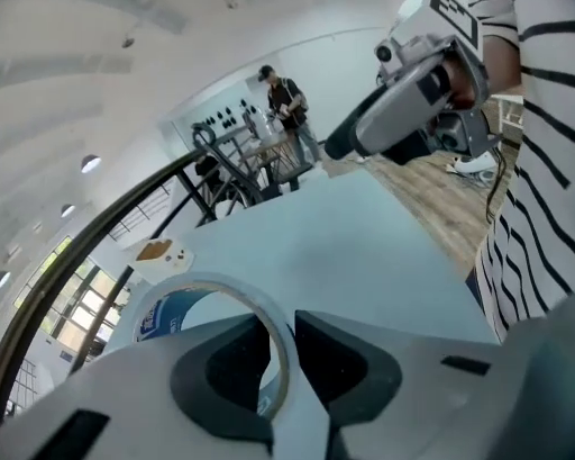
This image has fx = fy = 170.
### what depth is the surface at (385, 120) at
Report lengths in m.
0.092 m from the camera.

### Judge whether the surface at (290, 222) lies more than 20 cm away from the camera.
yes

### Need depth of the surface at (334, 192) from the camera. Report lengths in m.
I'd say 0.437 m.

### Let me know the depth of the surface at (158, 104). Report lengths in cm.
Close to 283.6 cm.

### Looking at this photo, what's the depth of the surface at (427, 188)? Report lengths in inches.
The depth is 55.6 in.

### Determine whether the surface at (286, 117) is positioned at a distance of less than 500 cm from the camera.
yes

